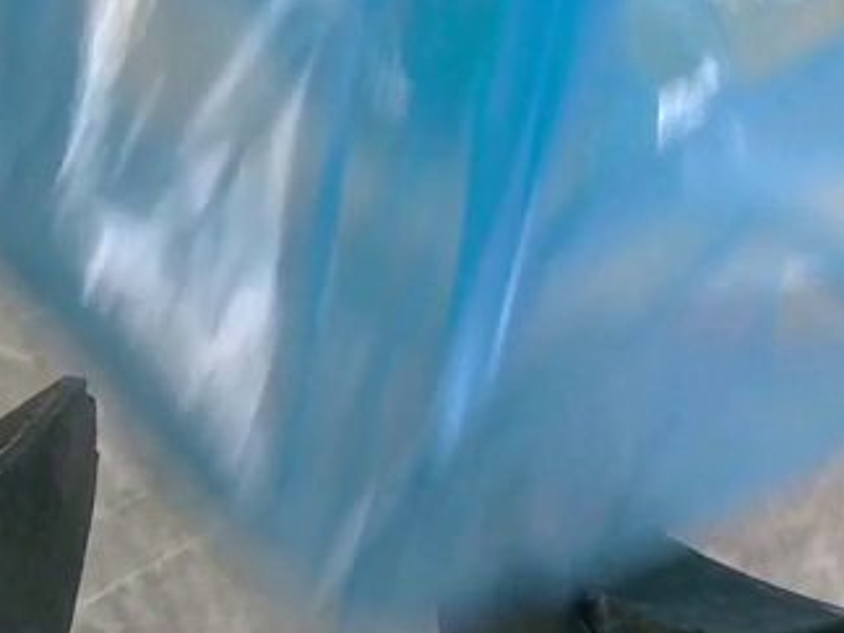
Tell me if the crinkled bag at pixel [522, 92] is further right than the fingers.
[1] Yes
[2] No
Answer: 1
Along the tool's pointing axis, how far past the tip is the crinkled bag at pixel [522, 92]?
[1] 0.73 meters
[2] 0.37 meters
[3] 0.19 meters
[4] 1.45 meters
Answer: 3
